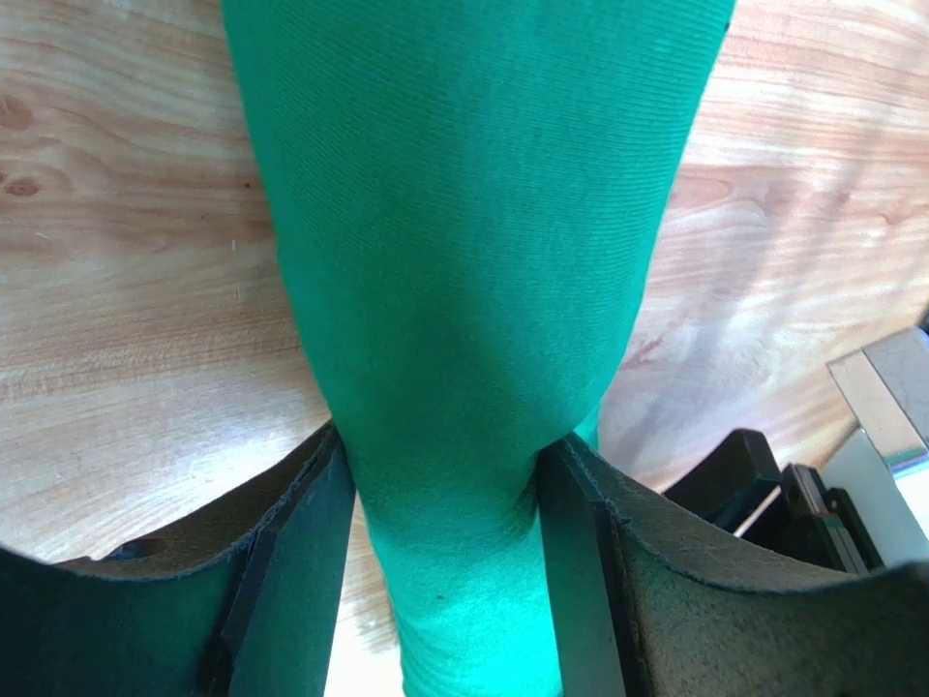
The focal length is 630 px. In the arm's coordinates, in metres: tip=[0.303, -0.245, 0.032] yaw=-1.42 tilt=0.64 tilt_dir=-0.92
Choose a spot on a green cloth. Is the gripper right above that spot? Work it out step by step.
Green cloth: pixel (463, 289)
Spot straight below the gripper: (447, 434)
Offset right in the picture ≈ -0.007 m (measured parallel to the ground, though from here the point appears right of the landing spot)
Offset up in the picture ≈ 0.048 m
Picture right, in the arm's axes = (cos(yaw), sin(yaw)) = (cos(-1.42), sin(-1.42)) = (0.150, -0.989)
Picture up, in the arm's axes = (-sin(yaw), cos(yaw)) = (0.989, 0.150)
Move = offset right · picture right + offset up · picture up = -0.007 · (0.150, -0.989) + 0.048 · (0.989, 0.150) = (0.046, 0.014) m
Goal = tip + move = (0.303, -0.245) + (0.046, 0.014) = (0.349, -0.231) m
Distance to move = √(0.046² + 0.014²) = 0.048 m
Lined up (within 0.02 m)? 0.048 ≥ 0.02, so no
